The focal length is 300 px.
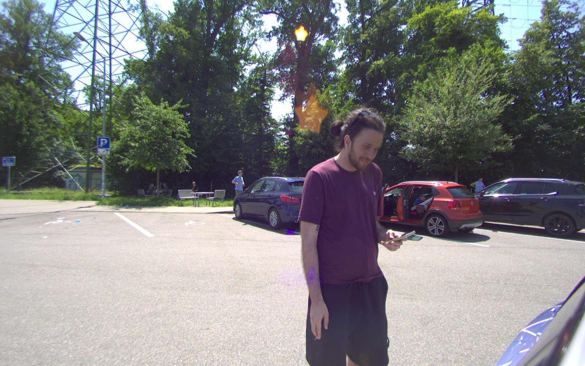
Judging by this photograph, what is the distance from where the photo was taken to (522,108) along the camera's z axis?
20.8 metres

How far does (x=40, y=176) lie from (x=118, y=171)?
23914 millimetres

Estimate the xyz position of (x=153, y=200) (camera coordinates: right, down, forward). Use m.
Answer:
(-8.33, 1.02, 18.08)

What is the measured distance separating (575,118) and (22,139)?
41679mm

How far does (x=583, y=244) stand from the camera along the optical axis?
7.34 meters

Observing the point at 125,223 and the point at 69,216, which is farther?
the point at 69,216

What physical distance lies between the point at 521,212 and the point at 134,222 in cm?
1223

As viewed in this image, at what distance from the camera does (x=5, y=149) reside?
84.4 ft

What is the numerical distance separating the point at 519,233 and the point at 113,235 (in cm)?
1110

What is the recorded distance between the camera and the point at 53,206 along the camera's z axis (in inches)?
613

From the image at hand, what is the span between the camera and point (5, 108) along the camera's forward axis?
2655 cm

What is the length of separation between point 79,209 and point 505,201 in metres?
17.4

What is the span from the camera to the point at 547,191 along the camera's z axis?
8841 millimetres

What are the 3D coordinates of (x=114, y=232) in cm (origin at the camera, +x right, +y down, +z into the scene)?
(-490, 130, 829)

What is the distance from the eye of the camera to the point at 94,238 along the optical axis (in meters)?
7.42

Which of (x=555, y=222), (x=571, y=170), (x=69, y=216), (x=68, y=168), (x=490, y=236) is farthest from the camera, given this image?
(x=68, y=168)

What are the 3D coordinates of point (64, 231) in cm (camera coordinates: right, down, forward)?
(-641, 131, 848)

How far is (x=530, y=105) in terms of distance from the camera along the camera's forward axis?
21.4 meters

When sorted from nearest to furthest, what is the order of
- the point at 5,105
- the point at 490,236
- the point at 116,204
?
the point at 490,236 < the point at 116,204 < the point at 5,105

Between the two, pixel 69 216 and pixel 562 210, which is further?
pixel 69 216

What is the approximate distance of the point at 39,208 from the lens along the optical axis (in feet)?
46.8

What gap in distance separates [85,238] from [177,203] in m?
10.5

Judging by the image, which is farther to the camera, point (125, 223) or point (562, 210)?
point (125, 223)
